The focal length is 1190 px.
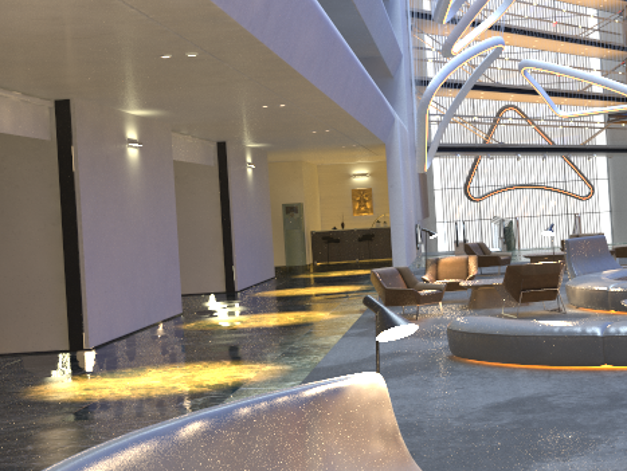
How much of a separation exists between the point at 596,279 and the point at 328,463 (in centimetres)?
1313

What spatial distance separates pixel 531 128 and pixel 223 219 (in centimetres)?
2667

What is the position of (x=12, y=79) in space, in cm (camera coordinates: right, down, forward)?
(-351, -183, 1433)

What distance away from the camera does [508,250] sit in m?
40.0

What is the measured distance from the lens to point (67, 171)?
16.6 metres

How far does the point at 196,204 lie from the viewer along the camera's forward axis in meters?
27.5

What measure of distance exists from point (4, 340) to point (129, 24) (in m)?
7.30

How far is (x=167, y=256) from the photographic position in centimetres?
2116

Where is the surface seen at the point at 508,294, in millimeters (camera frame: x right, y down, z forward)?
(2799, 853, 16984)

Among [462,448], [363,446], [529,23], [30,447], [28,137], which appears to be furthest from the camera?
[529,23]

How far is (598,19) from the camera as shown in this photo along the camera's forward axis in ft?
185

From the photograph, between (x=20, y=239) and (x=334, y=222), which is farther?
(x=334, y=222)

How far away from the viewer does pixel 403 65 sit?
39263 millimetres

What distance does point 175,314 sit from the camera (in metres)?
21.5

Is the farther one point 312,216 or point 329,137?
point 312,216

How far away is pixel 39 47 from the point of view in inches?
470

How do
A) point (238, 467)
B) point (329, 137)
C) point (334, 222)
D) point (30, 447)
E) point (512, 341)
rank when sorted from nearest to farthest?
point (238, 467), point (30, 447), point (512, 341), point (329, 137), point (334, 222)

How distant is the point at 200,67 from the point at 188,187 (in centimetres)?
1349

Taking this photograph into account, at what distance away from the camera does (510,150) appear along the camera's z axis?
49.5m

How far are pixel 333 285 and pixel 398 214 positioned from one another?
215 inches

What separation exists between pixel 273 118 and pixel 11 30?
11376 mm

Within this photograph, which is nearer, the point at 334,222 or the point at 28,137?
the point at 28,137

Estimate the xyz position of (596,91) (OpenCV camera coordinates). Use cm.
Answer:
(1356, -688, 5591)
